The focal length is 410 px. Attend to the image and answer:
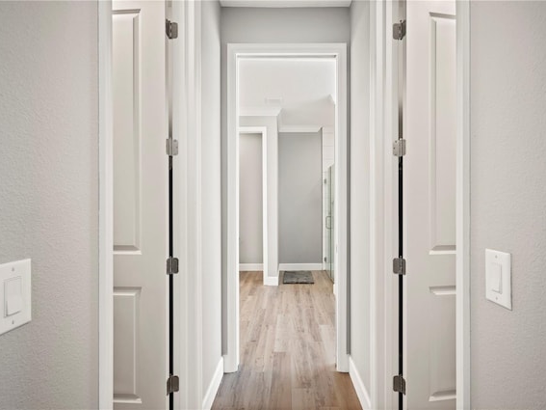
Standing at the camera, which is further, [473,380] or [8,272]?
[473,380]

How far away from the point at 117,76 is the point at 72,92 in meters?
1.27

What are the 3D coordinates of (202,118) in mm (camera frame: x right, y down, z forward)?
(-386, -478, 2288)

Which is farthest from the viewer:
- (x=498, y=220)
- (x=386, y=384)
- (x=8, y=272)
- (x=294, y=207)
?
(x=294, y=207)

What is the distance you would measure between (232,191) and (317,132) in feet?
16.1

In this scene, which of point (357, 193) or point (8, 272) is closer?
point (8, 272)

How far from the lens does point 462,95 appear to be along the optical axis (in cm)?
102

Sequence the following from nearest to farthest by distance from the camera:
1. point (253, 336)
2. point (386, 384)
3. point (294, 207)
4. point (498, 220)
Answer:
point (498, 220)
point (386, 384)
point (253, 336)
point (294, 207)

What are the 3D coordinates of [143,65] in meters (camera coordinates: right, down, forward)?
(-0.64, -0.69, 2.05)

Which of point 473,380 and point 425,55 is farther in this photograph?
point 425,55

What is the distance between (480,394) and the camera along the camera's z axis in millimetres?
988

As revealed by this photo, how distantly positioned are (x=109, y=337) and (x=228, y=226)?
1953 mm

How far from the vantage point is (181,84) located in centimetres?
202

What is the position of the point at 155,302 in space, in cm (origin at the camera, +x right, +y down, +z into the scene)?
(-58, 48, 205)

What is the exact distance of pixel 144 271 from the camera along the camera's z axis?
2062mm

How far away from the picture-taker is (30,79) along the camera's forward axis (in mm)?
788

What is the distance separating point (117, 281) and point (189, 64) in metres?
1.14

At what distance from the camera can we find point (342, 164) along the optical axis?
297cm

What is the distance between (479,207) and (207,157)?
68.7 inches

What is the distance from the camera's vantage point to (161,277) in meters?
2.03

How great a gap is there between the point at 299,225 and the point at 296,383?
5.02 m

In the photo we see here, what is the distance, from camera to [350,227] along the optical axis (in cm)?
299

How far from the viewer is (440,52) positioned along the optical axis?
205cm
